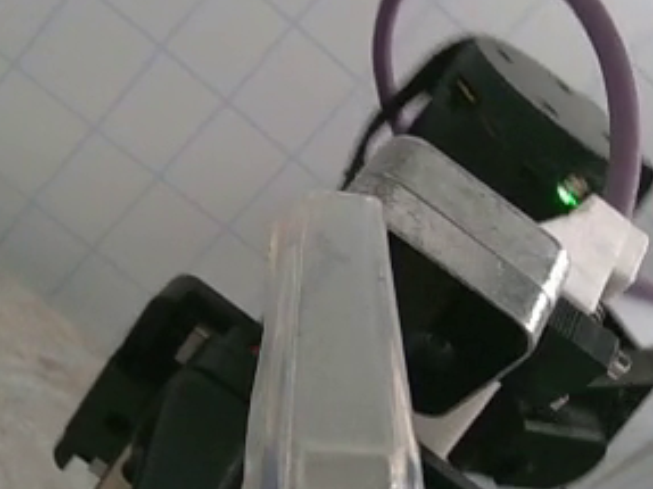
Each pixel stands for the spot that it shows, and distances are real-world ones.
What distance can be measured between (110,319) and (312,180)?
22.3cm

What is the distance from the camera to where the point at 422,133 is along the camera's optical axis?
25.2 cm

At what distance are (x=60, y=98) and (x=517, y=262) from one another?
0.612 m

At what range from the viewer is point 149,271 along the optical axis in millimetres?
771

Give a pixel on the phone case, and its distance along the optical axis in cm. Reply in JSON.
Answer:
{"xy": [331, 460], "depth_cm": 7.0}

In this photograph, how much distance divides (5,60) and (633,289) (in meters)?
0.528

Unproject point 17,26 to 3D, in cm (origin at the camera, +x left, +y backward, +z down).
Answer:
(23.9, -68.4, -16.8)

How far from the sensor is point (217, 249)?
76.3 centimetres

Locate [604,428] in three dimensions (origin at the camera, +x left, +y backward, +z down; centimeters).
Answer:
(-9.8, -31.4, 6.5)

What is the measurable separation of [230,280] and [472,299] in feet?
2.062

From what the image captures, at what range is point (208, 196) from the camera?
2.439ft

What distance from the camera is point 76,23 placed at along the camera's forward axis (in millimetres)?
684

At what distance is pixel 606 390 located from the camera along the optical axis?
0.304m

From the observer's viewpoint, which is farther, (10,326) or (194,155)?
(194,155)

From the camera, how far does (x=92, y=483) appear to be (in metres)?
0.596

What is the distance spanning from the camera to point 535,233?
0.165 m

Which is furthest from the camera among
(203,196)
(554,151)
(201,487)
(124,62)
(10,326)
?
(203,196)

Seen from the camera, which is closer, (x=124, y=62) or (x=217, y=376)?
(x=217, y=376)
